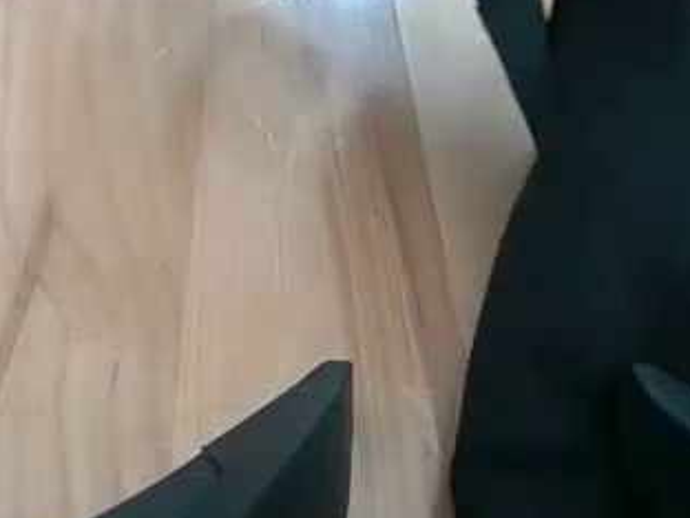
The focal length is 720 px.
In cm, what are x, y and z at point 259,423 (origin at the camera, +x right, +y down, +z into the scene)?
(-0.9, 1.9, 8.3)

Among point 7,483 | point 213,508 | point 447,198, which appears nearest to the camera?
point 213,508

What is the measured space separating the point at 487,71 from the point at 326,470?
0.12 m

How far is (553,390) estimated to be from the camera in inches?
4.40

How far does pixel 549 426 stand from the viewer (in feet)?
0.36

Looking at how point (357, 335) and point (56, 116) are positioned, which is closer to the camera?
point (357, 335)

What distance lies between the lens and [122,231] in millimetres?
152

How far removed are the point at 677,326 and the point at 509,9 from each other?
0.207ft

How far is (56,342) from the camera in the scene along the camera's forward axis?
0.14m

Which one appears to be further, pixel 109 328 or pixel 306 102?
pixel 306 102

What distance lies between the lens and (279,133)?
16.8cm

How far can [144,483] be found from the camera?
0.12 meters

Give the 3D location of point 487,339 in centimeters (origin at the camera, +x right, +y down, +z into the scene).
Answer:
(2.5, 1.4, 12.1)

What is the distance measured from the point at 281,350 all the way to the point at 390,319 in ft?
0.07

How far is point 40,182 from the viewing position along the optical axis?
0.16m

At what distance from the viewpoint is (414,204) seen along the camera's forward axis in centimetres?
15.3

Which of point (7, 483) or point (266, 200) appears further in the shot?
point (266, 200)

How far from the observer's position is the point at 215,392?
12.8 cm

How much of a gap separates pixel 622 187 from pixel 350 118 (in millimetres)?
70

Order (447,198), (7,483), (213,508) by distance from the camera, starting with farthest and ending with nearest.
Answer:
(447,198), (7,483), (213,508)

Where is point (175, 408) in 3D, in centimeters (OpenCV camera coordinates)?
(-2.9, 2.6, 12.7)

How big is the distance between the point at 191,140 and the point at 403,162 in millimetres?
48

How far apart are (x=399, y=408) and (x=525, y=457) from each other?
2.5cm
